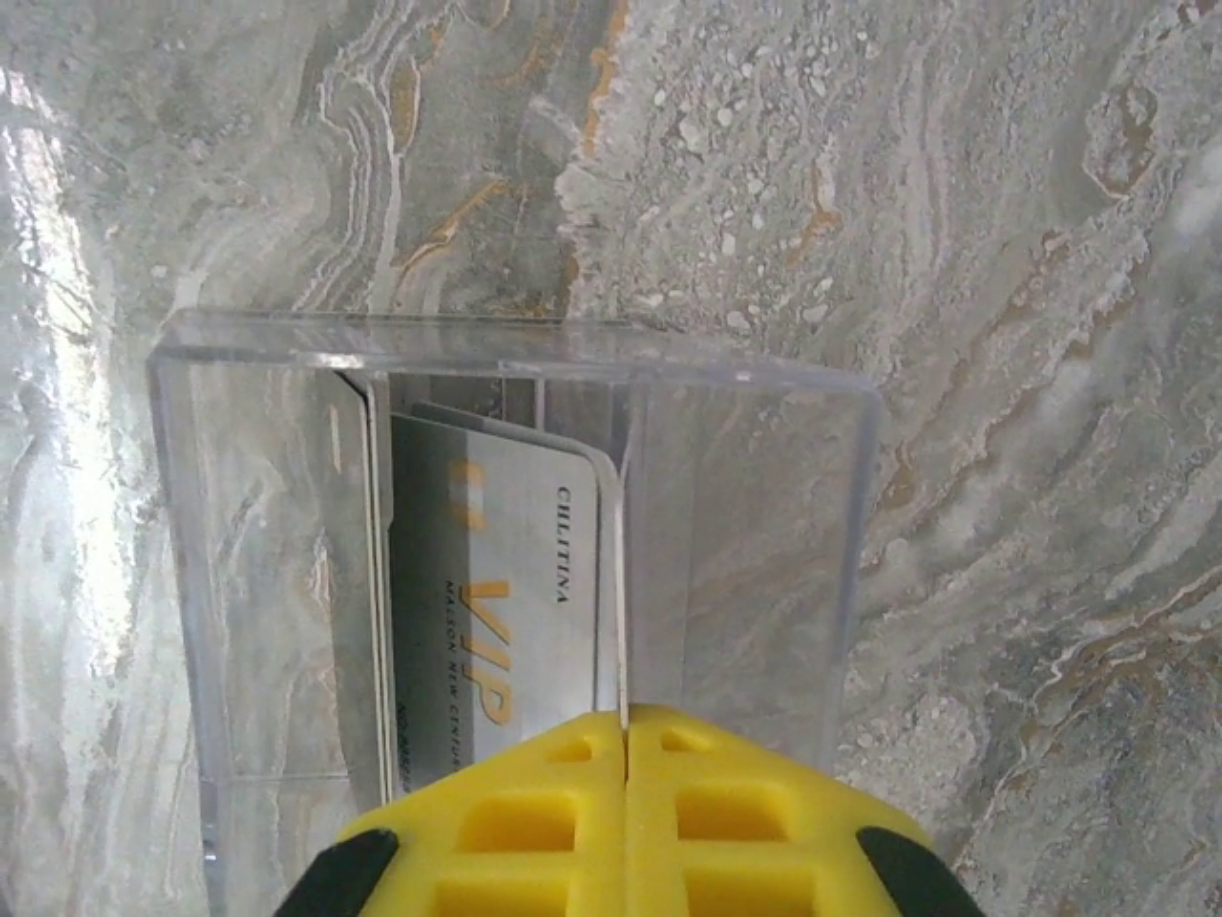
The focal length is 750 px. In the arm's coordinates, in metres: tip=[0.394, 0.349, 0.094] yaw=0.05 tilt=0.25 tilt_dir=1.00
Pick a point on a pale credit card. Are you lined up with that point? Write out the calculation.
Pale credit card: at (493, 533)
Going straight down, the gripper lands at: (607, 688)
Gap right in the picture ≈ -0.015 m
Gap up in the picture ≈ 0.019 m
Picture right, in the arm's axes = (cos(yaw), sin(yaw)) = (cos(0.05), sin(0.05)) = (0.999, 0.050)
Picture up, in the arm's axes = (-sin(yaw), cos(yaw)) = (-0.050, 0.999)
Move = gap right × picture right + gap up × picture up = -0.015 × (0.999, 0.050) + 0.019 × (-0.050, 0.999) = (-0.016, 0.018) m
Target = tip + move = (0.394, 0.349) + (-0.016, 0.018) = (0.378, 0.367) m
Distance to move = √((-0.016)² + 0.018²) = 0.024 m
Lined up (within 0.02 m)? 0.024 ≥ 0.02, so no
